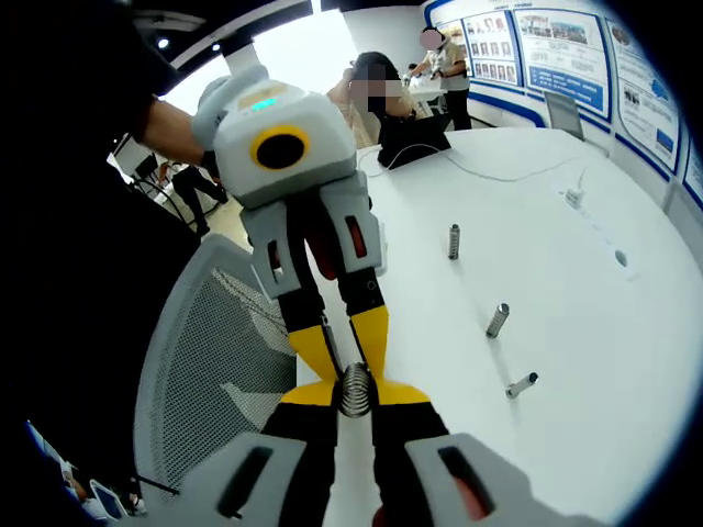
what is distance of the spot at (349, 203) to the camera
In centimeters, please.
Depth: 13.2 centimeters.
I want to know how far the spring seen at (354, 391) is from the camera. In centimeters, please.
I'd say 10.5 centimeters.
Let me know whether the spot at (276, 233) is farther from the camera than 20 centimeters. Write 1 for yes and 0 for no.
0
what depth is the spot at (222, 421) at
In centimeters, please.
About 20.3 centimeters.
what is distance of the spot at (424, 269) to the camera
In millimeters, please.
321 millimeters.
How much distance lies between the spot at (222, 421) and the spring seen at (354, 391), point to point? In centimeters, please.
Around 22.4 centimeters, point to point.
